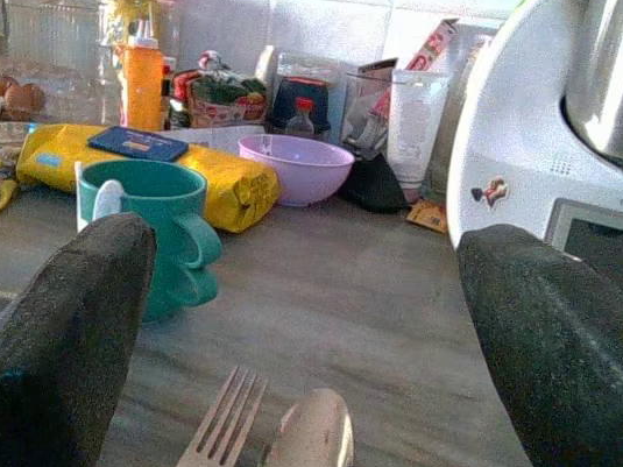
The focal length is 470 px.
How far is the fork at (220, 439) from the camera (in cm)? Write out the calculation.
Physical size ≈ 2.4 cm
Opposite edges: (200, 427), (241, 451)
Size in the image = √((241 − 200)² + (451 − 427)²) = 48 px
Distance from the camera = focal length × physical size ÷ size in the image = 470 × 2.4 ÷ 48 = 23.5 cm
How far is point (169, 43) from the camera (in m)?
0.77
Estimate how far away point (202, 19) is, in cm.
79.4
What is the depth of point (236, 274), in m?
0.39
